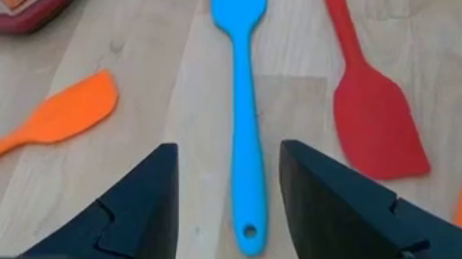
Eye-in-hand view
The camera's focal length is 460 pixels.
In this wrist-cam shot, is the blue spatula at (241, 102) right of the fingers?
Yes
fingertips to the blue spatula at (241, 102), forward component along the tool axis only? Answer in a sentence.
Along the gripper's pointing direction, the blue spatula at (241, 102) lies ahead of the fingertips by 15.4 cm.
